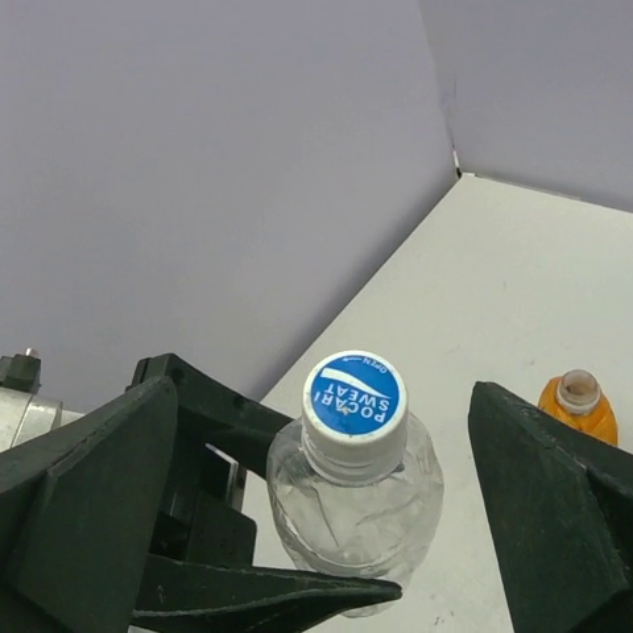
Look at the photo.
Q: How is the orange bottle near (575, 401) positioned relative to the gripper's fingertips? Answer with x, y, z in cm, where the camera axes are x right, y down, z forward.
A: (18.9, 4.7, 28.7)
